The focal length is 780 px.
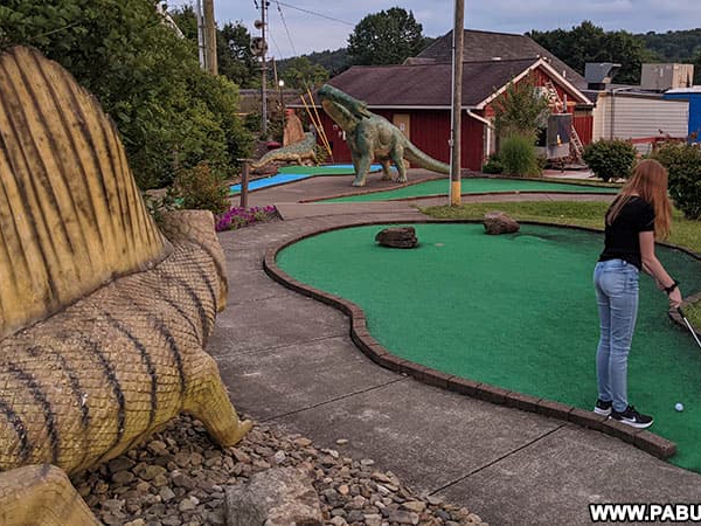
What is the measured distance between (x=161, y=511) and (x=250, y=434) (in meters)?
0.94

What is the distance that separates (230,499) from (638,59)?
60986 millimetres

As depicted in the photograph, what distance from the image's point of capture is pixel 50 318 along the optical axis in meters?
3.41

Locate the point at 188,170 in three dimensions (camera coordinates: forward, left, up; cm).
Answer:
(1262, 259, 149)

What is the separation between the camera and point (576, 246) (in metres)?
10.7

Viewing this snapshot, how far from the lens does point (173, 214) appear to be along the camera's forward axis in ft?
16.3

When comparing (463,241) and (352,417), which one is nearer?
(352,417)

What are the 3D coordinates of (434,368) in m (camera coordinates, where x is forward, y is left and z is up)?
(5.73, -0.62, -0.78)

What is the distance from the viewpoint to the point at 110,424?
326 centimetres

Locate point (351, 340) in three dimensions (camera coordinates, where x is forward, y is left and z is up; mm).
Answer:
(6523, -7, -651)

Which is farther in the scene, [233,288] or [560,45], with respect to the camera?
[560,45]

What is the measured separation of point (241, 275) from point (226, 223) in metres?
3.49

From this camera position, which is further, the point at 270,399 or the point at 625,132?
the point at 625,132

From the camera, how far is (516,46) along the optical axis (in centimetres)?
3792

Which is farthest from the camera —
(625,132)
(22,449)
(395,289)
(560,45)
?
(560,45)

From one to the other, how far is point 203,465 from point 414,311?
366cm

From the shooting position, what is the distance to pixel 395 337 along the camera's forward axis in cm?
661

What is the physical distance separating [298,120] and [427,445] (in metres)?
26.0

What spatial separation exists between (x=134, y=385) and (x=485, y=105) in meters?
22.1

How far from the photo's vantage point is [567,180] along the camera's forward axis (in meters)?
19.8

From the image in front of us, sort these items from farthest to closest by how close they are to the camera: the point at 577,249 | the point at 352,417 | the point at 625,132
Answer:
the point at 625,132
the point at 577,249
the point at 352,417

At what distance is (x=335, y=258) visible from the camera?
33.3 feet

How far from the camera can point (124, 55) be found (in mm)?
4230
